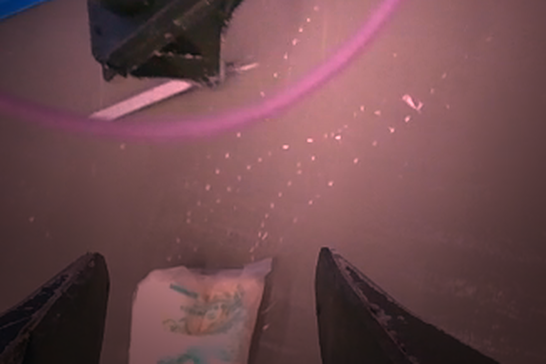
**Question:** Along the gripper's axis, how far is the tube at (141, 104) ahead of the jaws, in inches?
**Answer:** 9.3 in.

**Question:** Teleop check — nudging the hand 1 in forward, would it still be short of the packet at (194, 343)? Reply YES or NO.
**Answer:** YES.

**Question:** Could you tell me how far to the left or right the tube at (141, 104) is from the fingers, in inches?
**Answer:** 2.1 in left.

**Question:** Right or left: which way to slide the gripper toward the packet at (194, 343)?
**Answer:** Left.

